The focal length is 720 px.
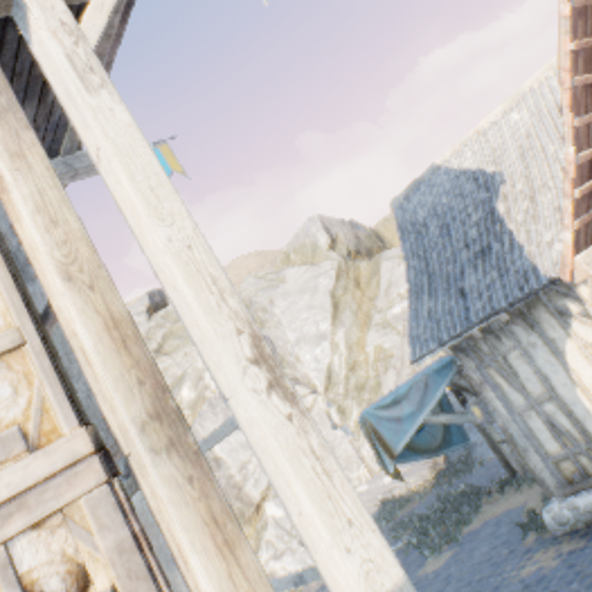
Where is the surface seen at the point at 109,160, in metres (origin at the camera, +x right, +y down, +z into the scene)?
(-1.08, -0.78, 4.01)

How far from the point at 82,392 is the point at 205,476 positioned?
2986 millimetres

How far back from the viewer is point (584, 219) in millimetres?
8478

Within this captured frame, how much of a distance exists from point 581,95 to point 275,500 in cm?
2999

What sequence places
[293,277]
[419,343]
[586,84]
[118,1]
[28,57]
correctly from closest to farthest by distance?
[118,1] → [28,57] → [586,84] → [419,343] → [293,277]

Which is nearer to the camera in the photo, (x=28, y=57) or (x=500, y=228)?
(x=28, y=57)

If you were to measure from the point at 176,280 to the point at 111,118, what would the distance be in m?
1.06

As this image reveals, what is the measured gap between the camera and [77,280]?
3594 millimetres

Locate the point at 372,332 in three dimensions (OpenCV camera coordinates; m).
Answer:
(3.53, 1.33, 36.91)

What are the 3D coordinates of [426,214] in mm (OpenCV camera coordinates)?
(2658, -1803, 15365)

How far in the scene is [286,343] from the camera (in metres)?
38.4

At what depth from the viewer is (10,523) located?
10.6 ft

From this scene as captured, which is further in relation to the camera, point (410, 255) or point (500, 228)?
point (410, 255)

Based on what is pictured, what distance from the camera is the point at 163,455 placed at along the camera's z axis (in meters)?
3.47

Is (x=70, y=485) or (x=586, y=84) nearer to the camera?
(x=70, y=485)

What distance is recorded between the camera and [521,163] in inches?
529

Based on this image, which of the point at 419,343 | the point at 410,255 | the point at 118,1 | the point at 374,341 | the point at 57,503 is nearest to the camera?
the point at 57,503

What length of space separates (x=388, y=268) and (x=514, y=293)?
2573 centimetres

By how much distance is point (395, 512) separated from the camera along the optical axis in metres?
24.2

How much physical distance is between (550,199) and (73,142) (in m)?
8.73

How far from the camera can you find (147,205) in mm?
3941

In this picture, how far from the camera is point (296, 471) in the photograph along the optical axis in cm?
373

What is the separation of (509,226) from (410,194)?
3.12 m
